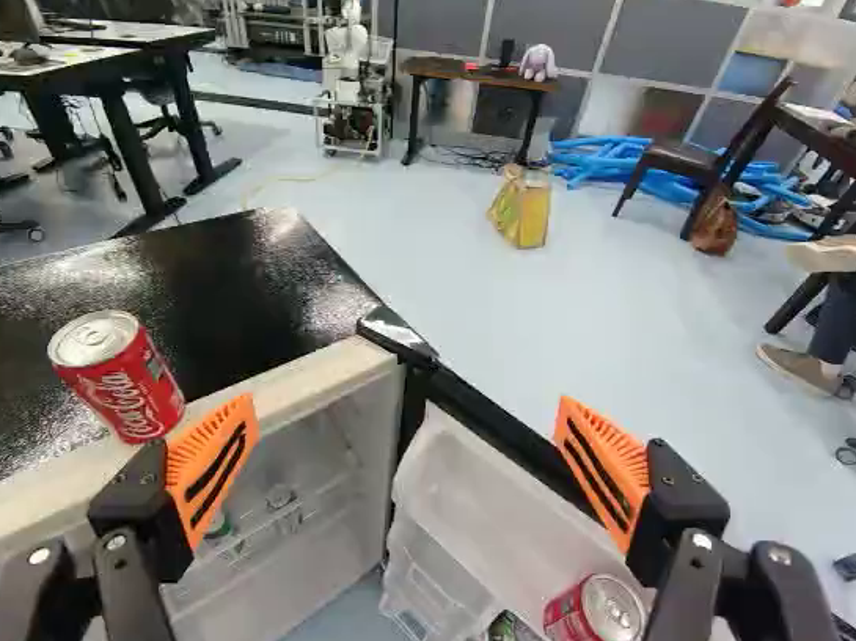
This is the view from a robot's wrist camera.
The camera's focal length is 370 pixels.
- the red can at pixel [102, 354] length estimate (centimetres): 10.9
- the red can at pixel [102, 354] width, estimated (centimetres): 6.2
- line length the yellow bag at pixel [519, 212] to the red can at pixel [102, 354] (centimetres): 209.4
- nearer the camera, the red can at pixel [102, 354] or the yellow bag at pixel [519, 212]: red can
